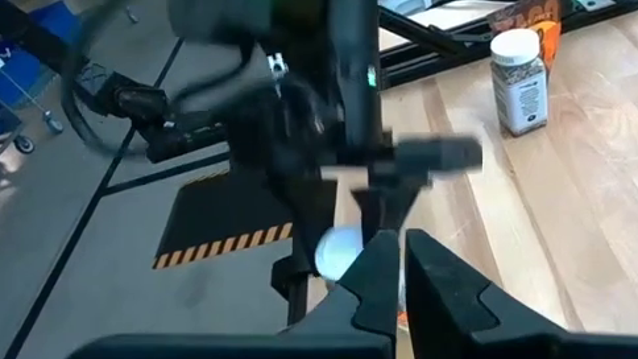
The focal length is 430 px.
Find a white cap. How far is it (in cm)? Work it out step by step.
Pixel: (516, 45)
Edge pixels: (491, 47), (539, 47)
Size in pixels = 539 - 491 = 48 px
Real size ≈ 4.5 cm
Distance = focal length * real size / size in pixels = 430 * 4.5 / 48 = 40.3 cm
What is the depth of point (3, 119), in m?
2.714
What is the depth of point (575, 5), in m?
0.561
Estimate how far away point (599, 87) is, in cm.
48.2
